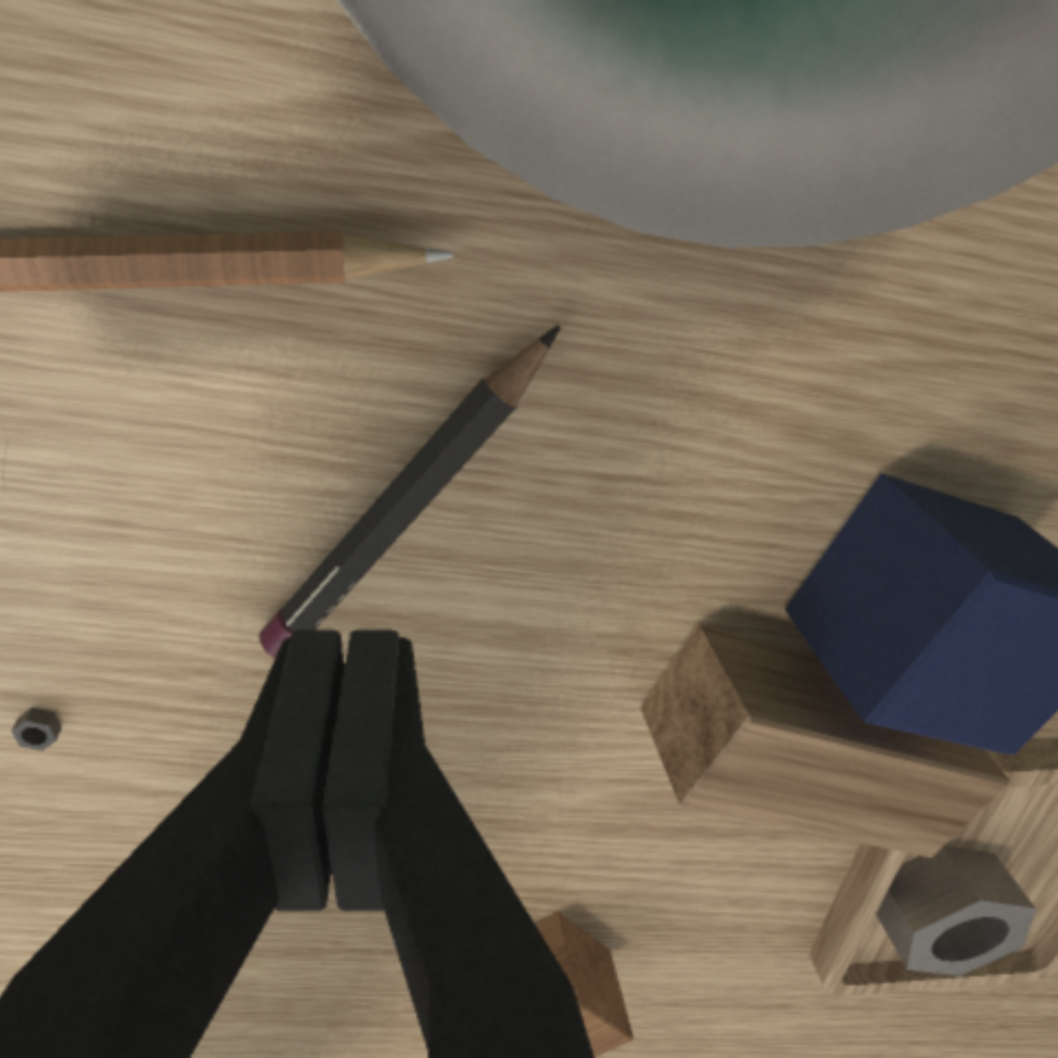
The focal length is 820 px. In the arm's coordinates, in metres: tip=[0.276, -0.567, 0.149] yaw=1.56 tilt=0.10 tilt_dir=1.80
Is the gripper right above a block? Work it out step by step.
Block: at (805, 750)
Going straight down, the gripper lands at: (353, 400)
Error right in the image ≈ 0.100 m
Error up in the image ≈ -0.078 m
Image right, in the arm's axes = (cos(yaw), sin(yaw)) = (cos(1.56), sin(1.56)) = (0.011, 1.000)
Image up, in the arm's axes = (-sin(yaw), cos(yaw)) = (-1.000, 0.011)
Move = error right · image right + error up · image up = 0.100 · (0.011, 1.000) + (-0.078) · (-1.000, 0.011) = (0.079, 0.099) m
Target = tip + move = (0.276, -0.567) + (0.079, 0.099) = (0.355, -0.468) m
Distance to move = √(0.079² + 0.099²) = 0.127 m
Lined up (within 0.02 m)? 0.127 ≥ 0.02, so no
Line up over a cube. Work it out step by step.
Cube: at (955, 618)
Going straight down, the gripper lands at: (353, 400)
Error right in the image ≈ 0.118 m
Error up in the image ≈ -0.035 m
Image right, in the arm's axes = (cos(yaw), sin(yaw)) = (cos(1.56), sin(1.56)) = (0.011, 1.000)
Image up, in the arm's axes = (-sin(yaw), cos(yaw)) = (-1.000, 0.011)
Move = error right · image right + error up · image up = 0.118 · (0.011, 1.000) + (-0.035) · (-1.000, 0.011) = (0.036, 0.118) m
Target = tip + move = (0.276, -0.567) + (0.036, 0.118) = (0.312, -0.449) m
Distance to move = √(0.036² + 0.118²) = 0.123 m
Lined up already (within 0.02 m)? 0.123 ≥ 0.02, so no
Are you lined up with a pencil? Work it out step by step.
Pencil: at (408, 494)
Going straight down, the gripper lands at: (353, 400)
Error right in the image ≈ 0.011 m
Error up in the image ≈ -0.018 m
Image right, in the arm's axes = (cos(yaw), sin(yaw)) = (cos(1.56), sin(1.56)) = (0.011, 1.000)
Image up, in the arm's axes = (-sin(yaw), cos(yaw)) = (-1.000, 0.011)
Move = error right · image right + error up · image up = 0.011 · (0.011, 1.000) + (-0.018) · (-1.000, 0.011) = (0.018, 0.011) m
Target = tip + move = (0.276, -0.567) + (0.018, 0.011) = (0.294, -0.556) m
Distance to move = √(0.018² + 0.011²) = 0.021 m
Lined up (within 0.02 m)? 0.021 ≥ 0.02, so no
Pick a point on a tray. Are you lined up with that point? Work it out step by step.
Tray: at (1032, 840)
Going straight down, the gripper lands at: (353, 400)
Error right in the image ≈ 0.215 m
Error up in the image ≈ -0.168 m
Image right, in the arm's axes = (cos(yaw), sin(yaw)) = (cos(1.56), sin(1.56)) = (0.011, 1.000)
Image up, in the arm's axes = (-sin(yaw), cos(yaw)) = (-1.000, 0.011)
Move = error right · image right + error up · image up = 0.215 · (0.011, 1.000) + (-0.168) · (-1.000, 0.011) = (0.170, 0.213) m
Target = tip + move = (0.276, -0.567) + (0.170, 0.213) = (0.446, -0.354) m
Distance to move = √(0.170² + 0.213²) = 0.273 m
Lined up (within 0.02 m)? 0.273 ≥ 0.02, so no
